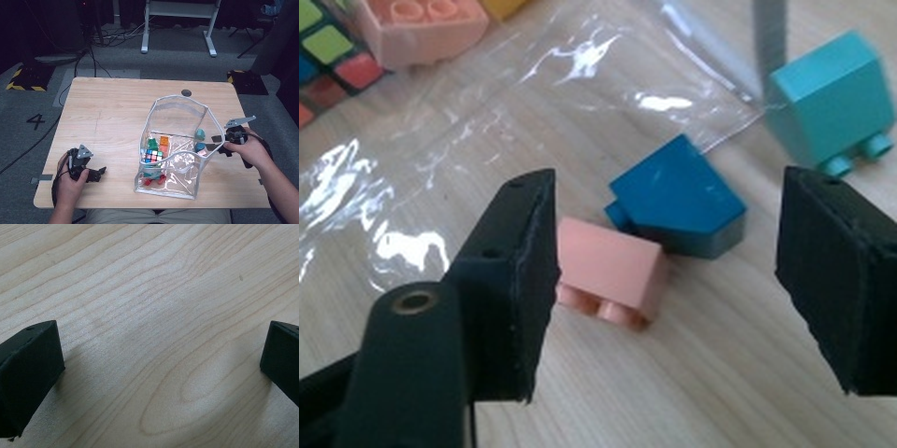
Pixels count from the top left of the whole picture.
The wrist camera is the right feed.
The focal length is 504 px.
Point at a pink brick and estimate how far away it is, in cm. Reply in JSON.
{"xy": [611, 273], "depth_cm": 14.3}
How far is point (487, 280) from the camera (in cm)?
7.1
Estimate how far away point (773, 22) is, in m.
0.149
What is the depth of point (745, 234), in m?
0.172
